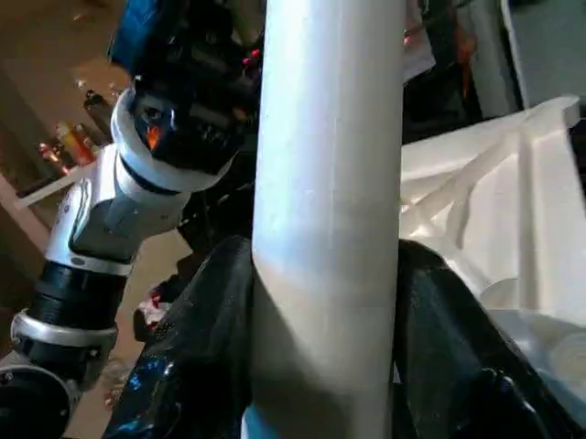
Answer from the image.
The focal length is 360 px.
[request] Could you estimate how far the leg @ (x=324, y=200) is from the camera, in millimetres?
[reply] Its depth is about 83 millimetres.
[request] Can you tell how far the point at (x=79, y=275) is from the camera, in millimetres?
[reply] It's about 291 millimetres away.
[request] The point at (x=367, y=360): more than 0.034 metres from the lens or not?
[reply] yes
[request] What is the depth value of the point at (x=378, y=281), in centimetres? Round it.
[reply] Roughly 9 centimetres.
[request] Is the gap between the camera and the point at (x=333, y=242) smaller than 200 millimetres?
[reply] yes
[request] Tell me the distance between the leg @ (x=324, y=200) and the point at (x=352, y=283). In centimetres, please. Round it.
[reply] About 2 centimetres, straight-line.
